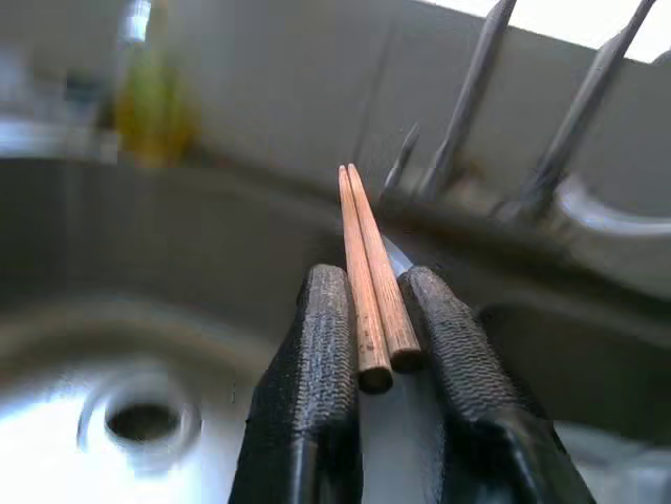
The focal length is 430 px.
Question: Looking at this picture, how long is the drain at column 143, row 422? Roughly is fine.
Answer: roughly 7 centimetres

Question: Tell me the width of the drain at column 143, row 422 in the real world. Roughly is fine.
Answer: roughly 4 centimetres

